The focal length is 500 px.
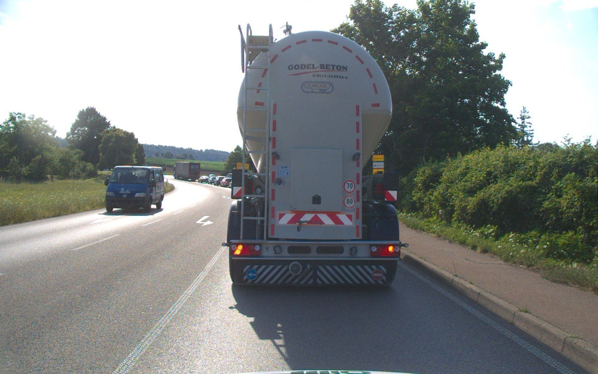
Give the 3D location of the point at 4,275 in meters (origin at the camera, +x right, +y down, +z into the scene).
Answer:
(-4.67, 1.37, 7.86)

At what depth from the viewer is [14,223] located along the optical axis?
16.7 metres

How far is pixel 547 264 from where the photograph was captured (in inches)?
339

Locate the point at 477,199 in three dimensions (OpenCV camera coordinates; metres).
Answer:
(4.51, 0.39, 13.02)

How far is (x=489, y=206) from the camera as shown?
501 inches

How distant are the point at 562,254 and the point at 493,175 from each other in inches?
208

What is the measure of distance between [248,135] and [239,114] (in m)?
0.46

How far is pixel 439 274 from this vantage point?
27.8 ft

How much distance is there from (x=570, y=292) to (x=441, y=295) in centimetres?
171

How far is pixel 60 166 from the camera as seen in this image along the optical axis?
69.8m

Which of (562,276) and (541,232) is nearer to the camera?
(562,276)

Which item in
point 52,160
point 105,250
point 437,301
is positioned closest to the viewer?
point 437,301

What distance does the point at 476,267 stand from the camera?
8827 mm

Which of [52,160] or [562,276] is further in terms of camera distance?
[52,160]

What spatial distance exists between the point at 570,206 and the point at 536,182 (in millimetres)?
1499

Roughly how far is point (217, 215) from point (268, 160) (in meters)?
15.1

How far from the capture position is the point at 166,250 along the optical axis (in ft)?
37.1

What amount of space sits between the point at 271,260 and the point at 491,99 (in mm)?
23072

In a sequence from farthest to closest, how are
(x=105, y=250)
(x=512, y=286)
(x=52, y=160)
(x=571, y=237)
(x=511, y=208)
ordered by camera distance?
(x=52, y=160) → (x=511, y=208) → (x=105, y=250) → (x=571, y=237) → (x=512, y=286)

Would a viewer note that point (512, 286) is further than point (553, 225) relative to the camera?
No

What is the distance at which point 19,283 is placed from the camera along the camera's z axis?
24.4 ft

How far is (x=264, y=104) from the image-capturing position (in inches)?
293

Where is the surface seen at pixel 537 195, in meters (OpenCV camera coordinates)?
(5.11, 0.24, 11.00)
